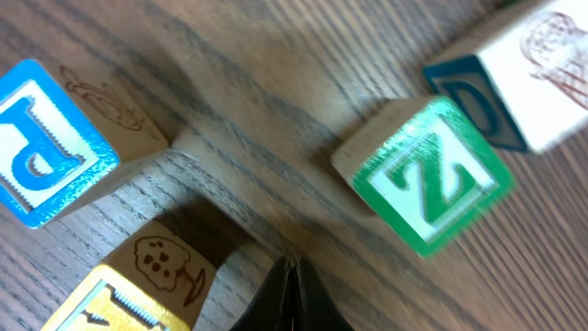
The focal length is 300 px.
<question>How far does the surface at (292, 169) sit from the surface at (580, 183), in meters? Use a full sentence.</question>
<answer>Between the surface at (580, 183) and the surface at (292, 169), the distance is 0.101m.</answer>
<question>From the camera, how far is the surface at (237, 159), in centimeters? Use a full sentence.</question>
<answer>Relative to the camera, the surface at (237, 159) sits at a depth of 10.0cm.</answer>
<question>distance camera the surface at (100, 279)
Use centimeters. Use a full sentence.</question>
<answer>The surface at (100, 279) appears at a camera distance of 7.5cm.</answer>
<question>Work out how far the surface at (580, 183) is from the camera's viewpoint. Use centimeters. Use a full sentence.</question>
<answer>The distance between the lens and the surface at (580, 183) is 10.3cm.</answer>
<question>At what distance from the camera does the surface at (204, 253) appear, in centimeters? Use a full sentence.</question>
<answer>The surface at (204, 253) appears at a camera distance of 10.6cm.</answer>
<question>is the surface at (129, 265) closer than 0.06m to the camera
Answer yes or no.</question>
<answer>no</answer>
